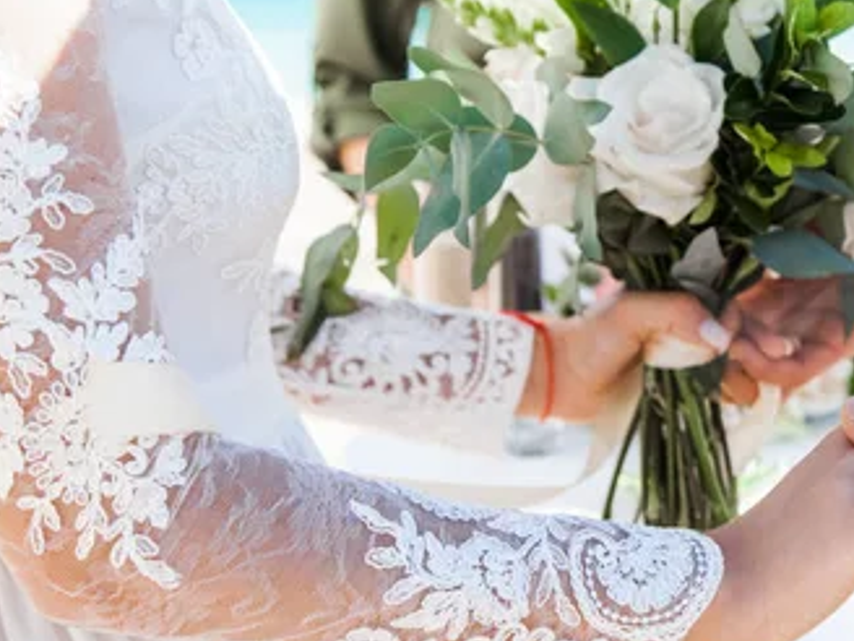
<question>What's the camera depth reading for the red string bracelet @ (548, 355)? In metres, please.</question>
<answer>1.35</answer>
